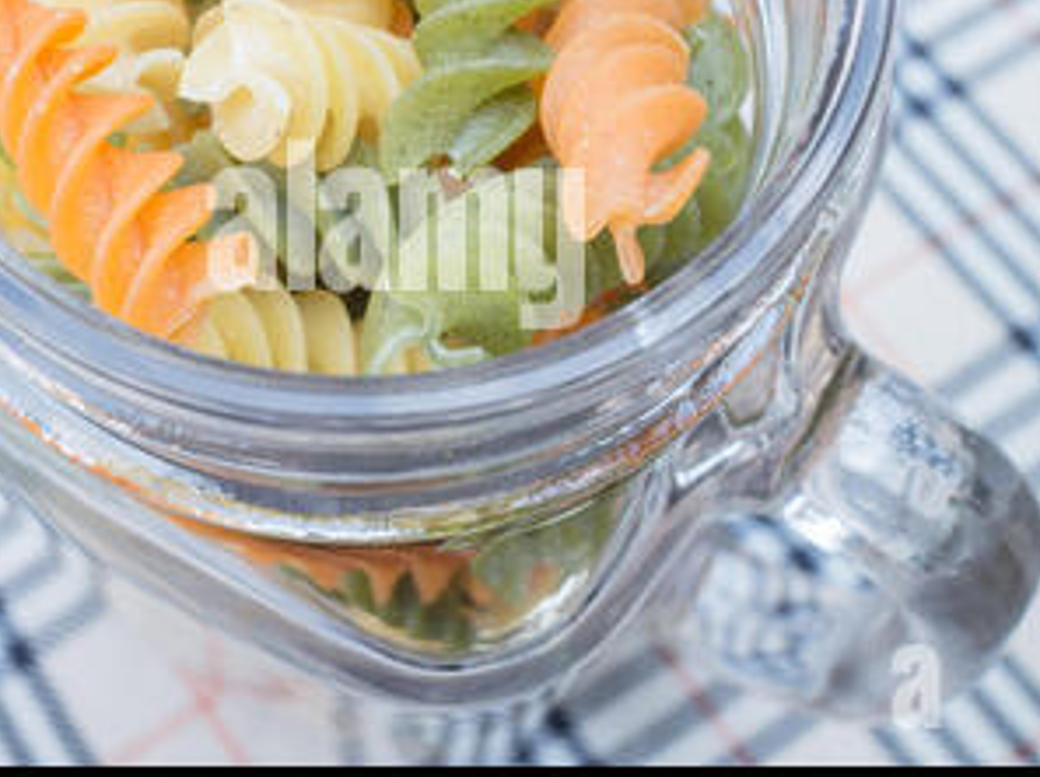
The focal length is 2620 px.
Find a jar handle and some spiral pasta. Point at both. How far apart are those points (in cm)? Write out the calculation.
Jar handle: pixel (866, 558), depth ≈ 21.1 cm
Spiral pasta: pixel (82, 152), depth ≈ 17.3 cm
Difference in the image plane ≈ 6.6 cm
Depth difference = 21.1 − 17.3 = 3.8 cm
Straight-line distance = √(difference in the image plane² + depth difference²) = √(6.6² + 3.8²) = 7.6 cm
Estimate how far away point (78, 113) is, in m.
0.176
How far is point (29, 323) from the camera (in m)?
0.167
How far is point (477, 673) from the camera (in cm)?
21.2
